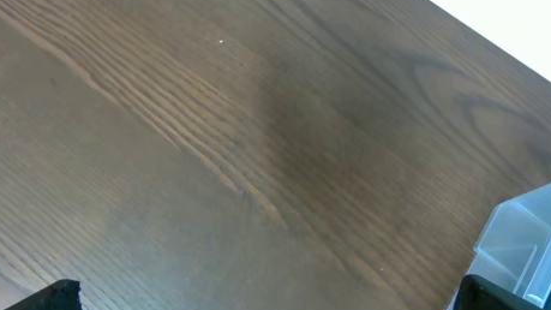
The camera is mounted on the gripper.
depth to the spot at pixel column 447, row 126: 0.46 m
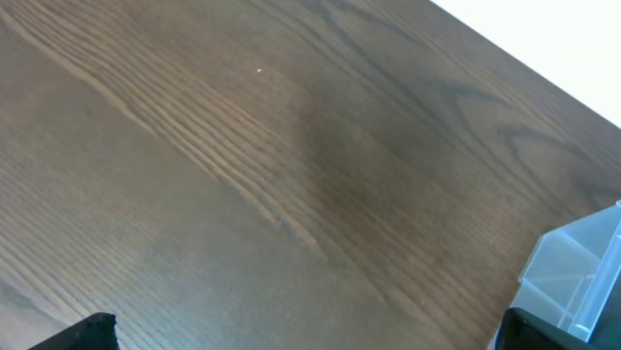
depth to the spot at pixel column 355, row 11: 0.49 m
